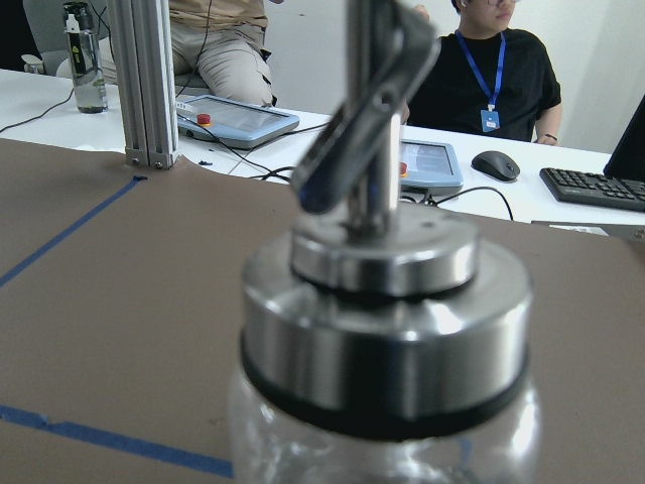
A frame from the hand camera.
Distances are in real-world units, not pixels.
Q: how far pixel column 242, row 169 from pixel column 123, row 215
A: 40.7 centimetres
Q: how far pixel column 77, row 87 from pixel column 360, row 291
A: 115.7 centimetres
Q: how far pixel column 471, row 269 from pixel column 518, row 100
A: 149.6 centimetres
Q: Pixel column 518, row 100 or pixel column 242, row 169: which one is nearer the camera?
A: pixel column 242, row 169
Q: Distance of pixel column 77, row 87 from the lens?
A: 108.8 centimetres
